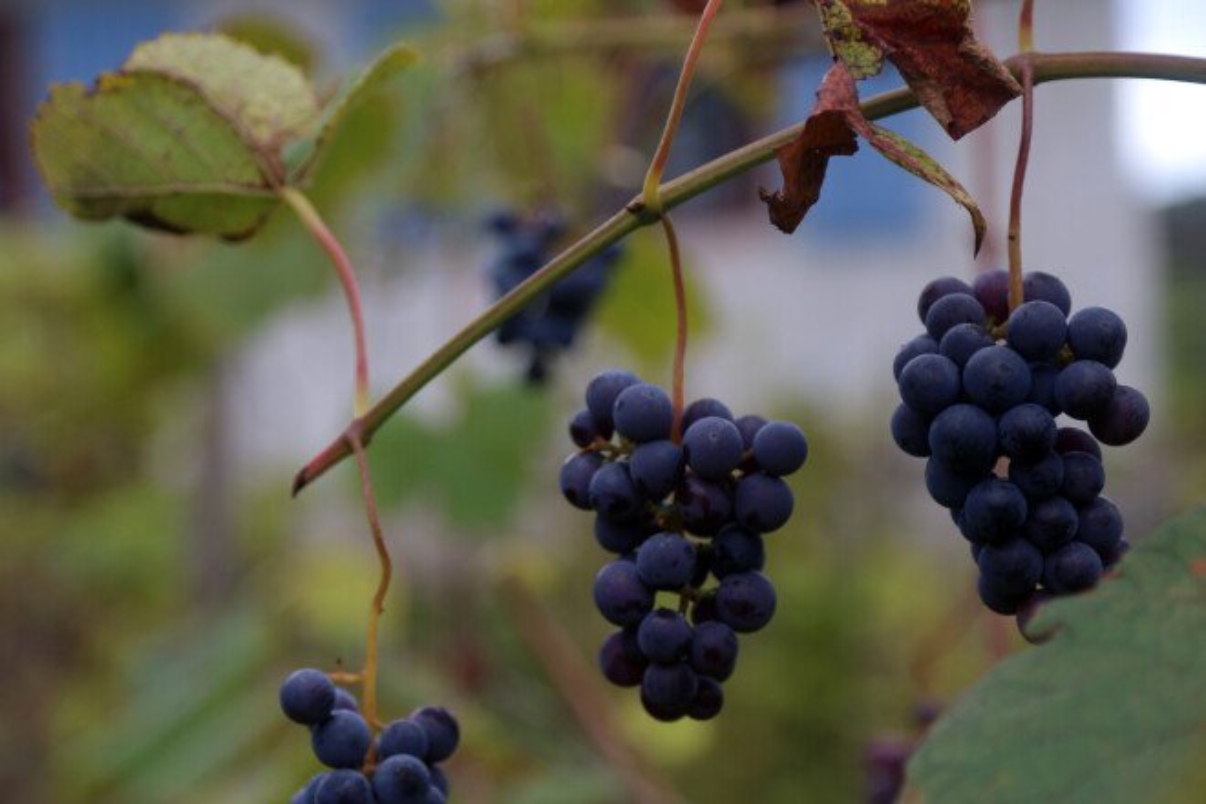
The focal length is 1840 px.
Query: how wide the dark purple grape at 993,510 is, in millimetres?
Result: I'd put it at 14 mm.
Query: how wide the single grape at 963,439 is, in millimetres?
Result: I'd put it at 15 mm.
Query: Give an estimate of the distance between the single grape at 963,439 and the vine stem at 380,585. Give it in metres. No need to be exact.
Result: I get 0.14 m.
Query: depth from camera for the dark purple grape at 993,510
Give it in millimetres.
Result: I'd estimate 373 mm.
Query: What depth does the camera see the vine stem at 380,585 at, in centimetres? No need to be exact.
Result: The vine stem at 380,585 sits about 42 cm away.
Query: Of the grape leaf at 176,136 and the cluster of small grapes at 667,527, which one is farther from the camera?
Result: I think the grape leaf.
